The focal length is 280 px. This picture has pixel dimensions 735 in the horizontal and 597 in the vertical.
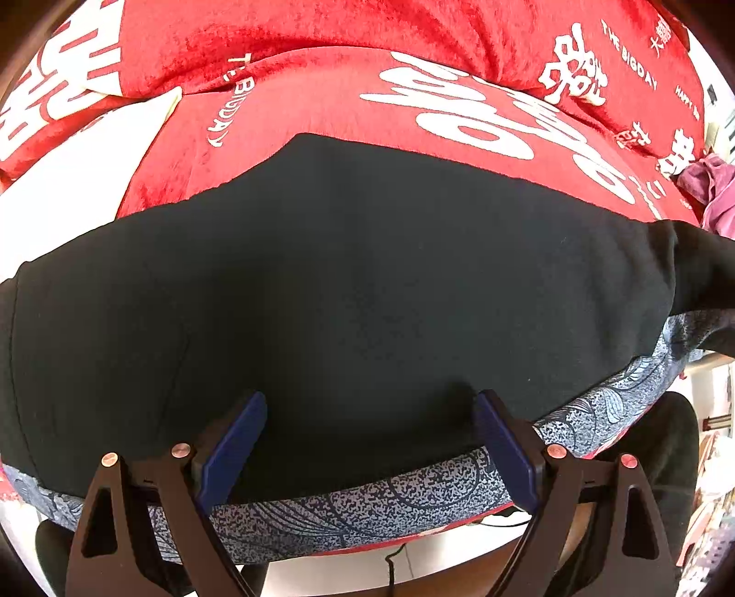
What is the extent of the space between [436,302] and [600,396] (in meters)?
0.114

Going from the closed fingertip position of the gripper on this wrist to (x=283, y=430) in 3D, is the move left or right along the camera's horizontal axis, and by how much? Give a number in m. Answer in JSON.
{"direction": "left", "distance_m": 0.035}

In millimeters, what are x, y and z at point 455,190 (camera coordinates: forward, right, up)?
(132, 44, 63)

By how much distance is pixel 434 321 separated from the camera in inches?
4.64

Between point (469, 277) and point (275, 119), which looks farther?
point (275, 119)

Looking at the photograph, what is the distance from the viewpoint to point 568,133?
28.0 cm

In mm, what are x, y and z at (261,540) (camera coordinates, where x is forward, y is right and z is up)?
(87, -47, -99)

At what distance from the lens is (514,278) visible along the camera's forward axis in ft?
0.417

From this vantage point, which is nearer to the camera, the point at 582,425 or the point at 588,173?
the point at 582,425

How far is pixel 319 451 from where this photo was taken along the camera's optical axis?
0.103 meters

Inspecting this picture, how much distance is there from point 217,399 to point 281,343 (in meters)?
0.038

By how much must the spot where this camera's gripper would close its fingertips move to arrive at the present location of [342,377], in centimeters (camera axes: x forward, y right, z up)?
(-2.0, -1.0, 0.9)

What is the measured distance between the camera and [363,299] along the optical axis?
0.116 m

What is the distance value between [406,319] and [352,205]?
0.187ft

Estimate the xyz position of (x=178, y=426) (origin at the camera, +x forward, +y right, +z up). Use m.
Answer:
(0.098, -0.086, -0.051)

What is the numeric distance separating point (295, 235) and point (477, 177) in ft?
0.333

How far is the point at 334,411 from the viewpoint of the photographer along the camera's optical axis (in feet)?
0.353

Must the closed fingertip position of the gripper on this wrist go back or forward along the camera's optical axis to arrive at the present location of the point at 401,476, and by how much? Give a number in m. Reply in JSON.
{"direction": "back", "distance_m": 0.028}

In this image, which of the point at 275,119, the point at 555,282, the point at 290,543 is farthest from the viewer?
the point at 275,119

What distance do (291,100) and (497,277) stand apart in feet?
0.881

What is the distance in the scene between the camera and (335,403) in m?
0.108

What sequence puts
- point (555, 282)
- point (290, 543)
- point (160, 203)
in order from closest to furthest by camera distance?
point (290, 543) → point (555, 282) → point (160, 203)

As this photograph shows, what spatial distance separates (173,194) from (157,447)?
0.182 meters

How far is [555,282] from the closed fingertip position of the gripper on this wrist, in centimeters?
11.4

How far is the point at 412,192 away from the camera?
0.128 m

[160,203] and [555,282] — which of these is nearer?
[555,282]

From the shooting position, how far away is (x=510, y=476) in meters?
0.070
